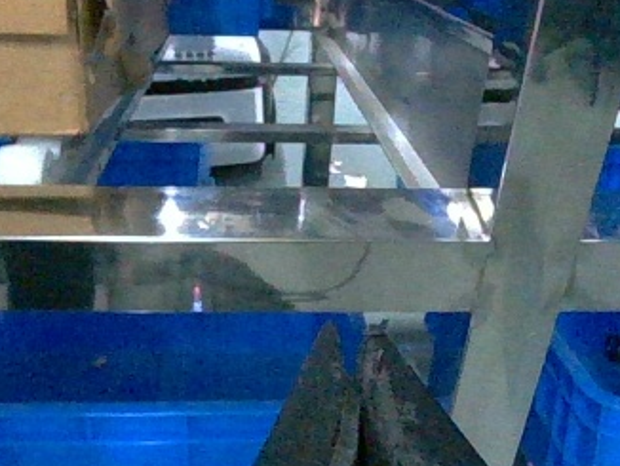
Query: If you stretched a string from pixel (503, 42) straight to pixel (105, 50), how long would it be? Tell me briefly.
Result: I'd say 0.186 m.
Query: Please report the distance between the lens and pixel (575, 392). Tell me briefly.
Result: Estimated at 0.615 m.
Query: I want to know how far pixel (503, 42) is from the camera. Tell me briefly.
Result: About 0.297 m from the camera.
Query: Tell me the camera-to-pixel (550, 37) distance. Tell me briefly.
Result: Its depth is about 0.262 m.
